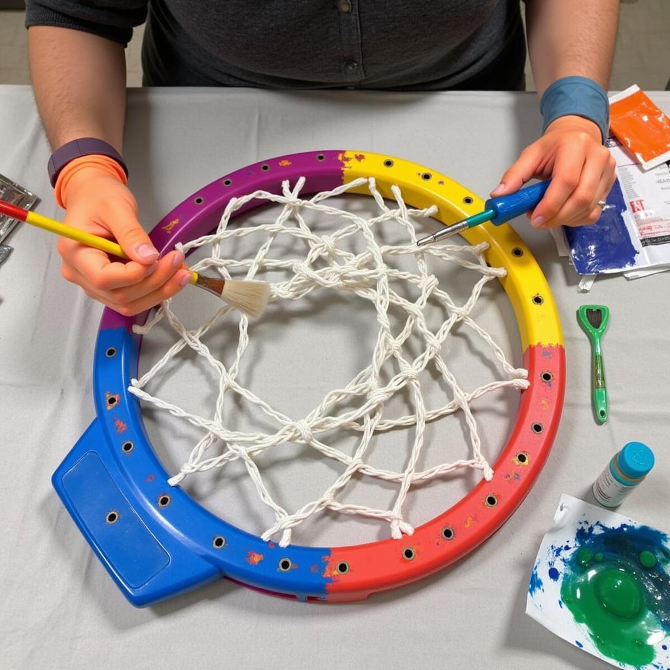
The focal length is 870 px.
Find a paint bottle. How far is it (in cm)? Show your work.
Location: (623, 474)
Opposite edges: (598, 502), (647, 446)
Size in pixels = √((647 − 598)² + (502 − 446)²) = 74 px
Real size ≈ 6.9 cm
Depth = focal length × real size / size in pixels = 870 × 6.9 / 74 = 81.1 cm
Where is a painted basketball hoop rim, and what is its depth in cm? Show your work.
Location: (217, 548)
Opposite edges: (92, 548), (542, 275)
Size in pixels = √((542 − 92)² + (548 − 275)²) = 526 px
Real size ≈ 51.7 cm
Depth = focal length × real size / size in pixels = 870 × 51.7 / 526 = 85.5 cm
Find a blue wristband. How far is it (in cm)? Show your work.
Location: (576, 103)
Opposite edges: (542, 95), (609, 108)
Size in pixels = √((609 − 542)² + (108 − 95)²) = 68 px
Real size ≈ 7.6 cm
Depth = focal length × real size / size in pixels = 870 × 7.6 / 68 = 97.2 cm
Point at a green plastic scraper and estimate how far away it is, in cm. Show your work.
Location: (595, 333)
Opposite edges: (591, 305), (602, 423)
Size in pixels = √((602 − 591)² + (423 − 305)²) = 119 px
Real size ≈ 12.7 cm
Depth = focal length × real size / size in pixels = 870 × 12.7 / 119 = 92.8 cm
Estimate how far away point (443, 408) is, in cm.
89.9
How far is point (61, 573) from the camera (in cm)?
85.4
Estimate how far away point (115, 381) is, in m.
0.91
